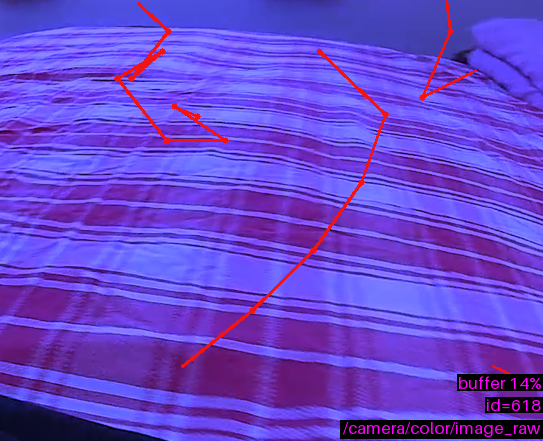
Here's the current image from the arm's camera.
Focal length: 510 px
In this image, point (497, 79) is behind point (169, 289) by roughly 0.885 m.
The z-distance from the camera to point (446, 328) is 0.312 m.
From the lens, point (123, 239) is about 0.374 m away.
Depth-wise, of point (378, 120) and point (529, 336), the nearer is point (529, 336).
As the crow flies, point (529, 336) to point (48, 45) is 1.264 m.
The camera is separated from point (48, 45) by 1.184 m.
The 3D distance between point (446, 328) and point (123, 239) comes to 0.242 m.
